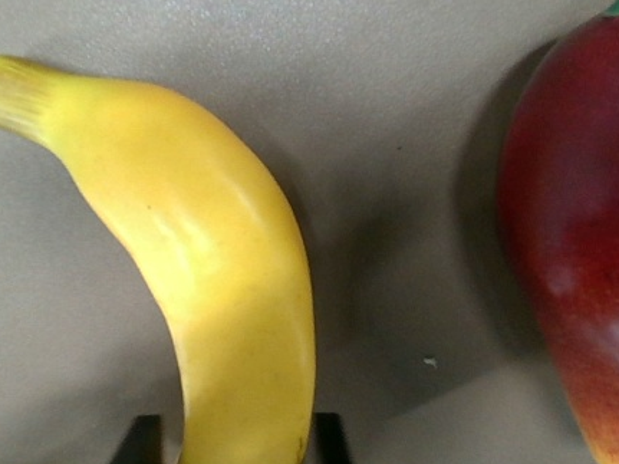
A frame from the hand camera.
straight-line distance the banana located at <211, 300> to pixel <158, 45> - 2.6 inches.
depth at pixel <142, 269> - 4.9 inches.
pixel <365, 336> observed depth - 6.5 inches.
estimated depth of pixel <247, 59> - 5.5 inches.
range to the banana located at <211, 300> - 4.8 inches.
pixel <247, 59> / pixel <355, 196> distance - 1.8 inches.
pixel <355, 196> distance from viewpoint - 6.0 inches.
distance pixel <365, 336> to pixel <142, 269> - 2.8 inches.
